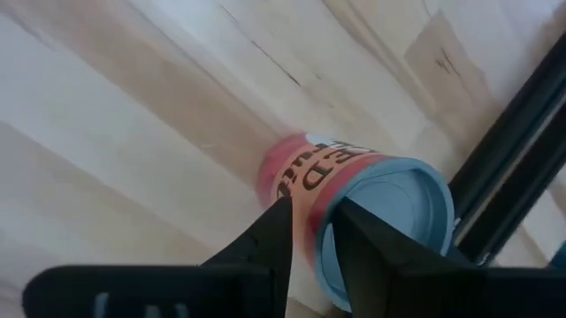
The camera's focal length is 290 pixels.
What's the move from fingertips to the can, per gripper axis? 0.3cm right, 1.1cm up, 1.2cm forward
